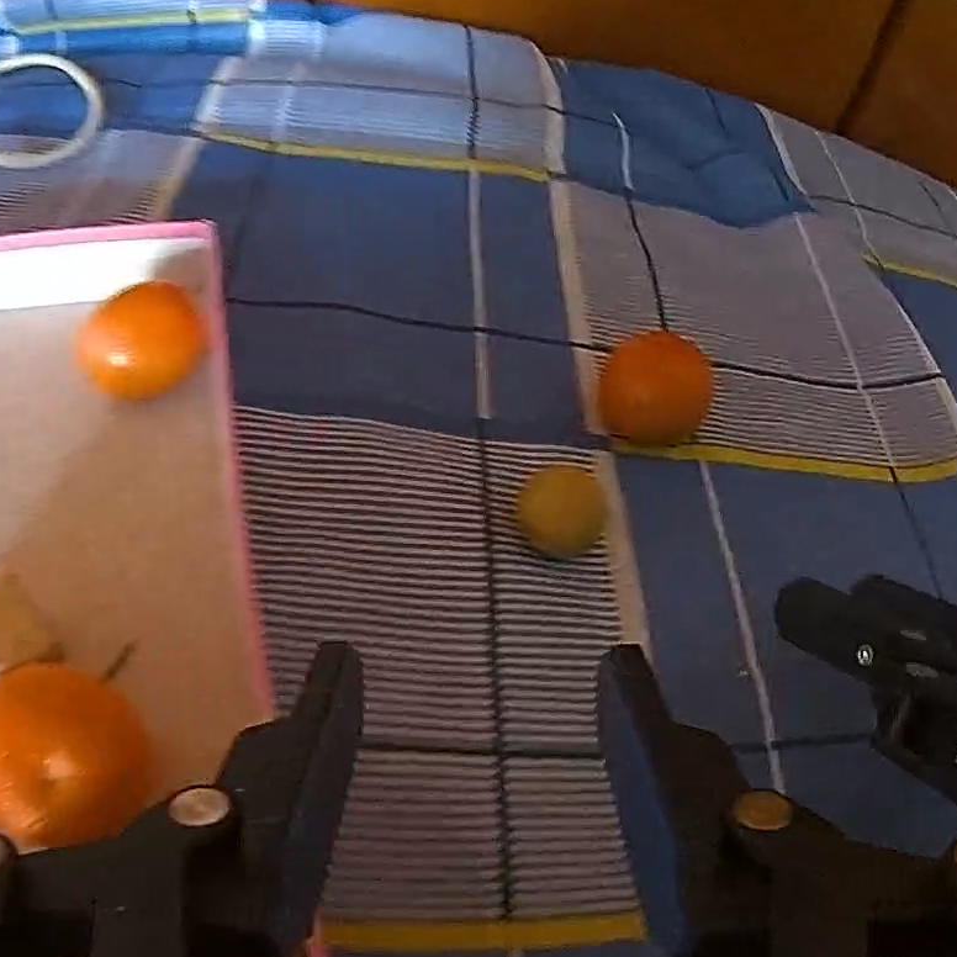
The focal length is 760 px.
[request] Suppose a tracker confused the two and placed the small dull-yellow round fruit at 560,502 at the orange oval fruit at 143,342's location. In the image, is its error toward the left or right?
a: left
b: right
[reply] a
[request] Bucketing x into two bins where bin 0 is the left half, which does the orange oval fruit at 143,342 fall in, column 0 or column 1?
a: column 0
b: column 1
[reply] a
